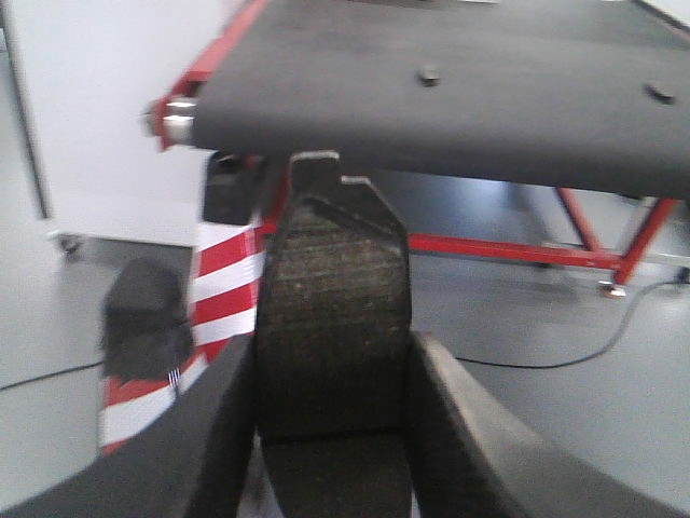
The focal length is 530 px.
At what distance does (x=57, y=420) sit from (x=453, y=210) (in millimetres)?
1574

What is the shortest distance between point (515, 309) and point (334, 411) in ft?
5.886

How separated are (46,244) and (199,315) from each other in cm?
94.9

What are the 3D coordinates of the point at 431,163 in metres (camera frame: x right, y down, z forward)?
(0.174, -0.125, 0.917)

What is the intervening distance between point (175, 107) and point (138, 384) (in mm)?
470

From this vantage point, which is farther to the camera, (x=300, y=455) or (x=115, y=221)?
(x=115, y=221)

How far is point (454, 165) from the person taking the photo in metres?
0.919

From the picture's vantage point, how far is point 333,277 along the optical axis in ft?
0.369

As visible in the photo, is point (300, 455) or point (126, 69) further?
point (126, 69)

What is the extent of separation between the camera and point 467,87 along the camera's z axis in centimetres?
106.1

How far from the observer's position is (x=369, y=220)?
0.115 m

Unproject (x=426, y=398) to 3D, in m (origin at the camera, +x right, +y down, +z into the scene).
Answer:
(0.018, 0.031, 0.101)

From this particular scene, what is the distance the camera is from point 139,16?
1.335 metres

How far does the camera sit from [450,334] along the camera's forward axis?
1.677 metres

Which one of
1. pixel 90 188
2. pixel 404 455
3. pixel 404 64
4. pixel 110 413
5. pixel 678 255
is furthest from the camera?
pixel 678 255

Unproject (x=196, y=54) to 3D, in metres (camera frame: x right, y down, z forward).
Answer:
(-0.347, -0.468, 1.378)

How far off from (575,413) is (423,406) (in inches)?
62.13

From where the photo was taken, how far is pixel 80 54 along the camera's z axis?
1.409 m

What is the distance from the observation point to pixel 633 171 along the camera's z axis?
89.1cm

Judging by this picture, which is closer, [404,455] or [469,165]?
[404,455]

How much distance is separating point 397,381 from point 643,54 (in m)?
1.475

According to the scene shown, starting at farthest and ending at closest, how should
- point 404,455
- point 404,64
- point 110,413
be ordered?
point 404,64, point 110,413, point 404,455

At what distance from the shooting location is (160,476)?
0.227ft
